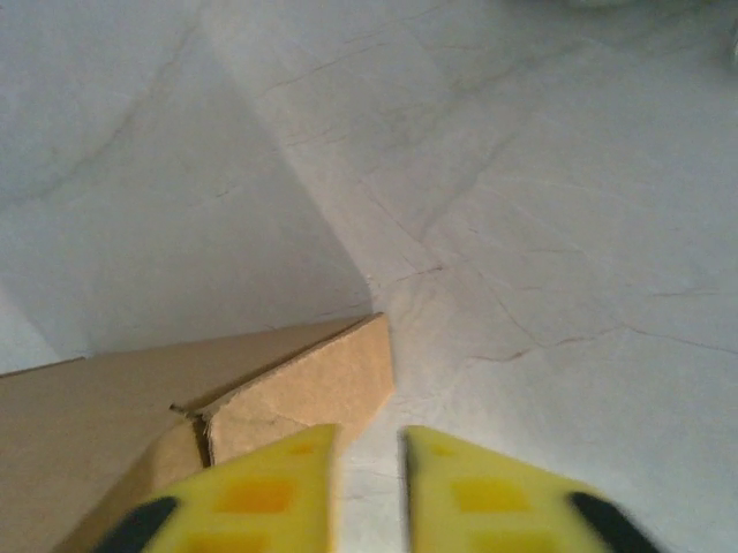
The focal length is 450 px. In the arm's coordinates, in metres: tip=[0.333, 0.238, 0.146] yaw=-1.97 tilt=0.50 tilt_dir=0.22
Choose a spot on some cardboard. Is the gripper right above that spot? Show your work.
Cardboard: at (203, 417)
Going straight down, the gripper lands at: (451, 336)
Gap right in the picture ≈ -0.035 m
Gap up in the picture ≈ 0.005 m, ignoring height (the point only appears below the landing spot because of the viewpoint)
Picture right, in the arm's axes = (cos(yaw), sin(yaw)) = (cos(-1.97), sin(-1.97)) = (-0.389, -0.921)
Picture up, in the arm's axes = (-sin(yaw), cos(yaw)) = (0.921, -0.389)
Move = gap right * picture right + gap up * picture up = -0.035 * (-0.389, -0.921) + 0.005 * (0.921, -0.389) = (0.018, 0.030) m
New position = tip + move = (0.333, 0.238) + (0.018, 0.030) = (0.351, 0.268) m
Distance to move = sqrt(0.018^2 + 0.030^2) = 0.035 m
Lined up (within 0.02 m)? 0.035 >= 0.02, so no
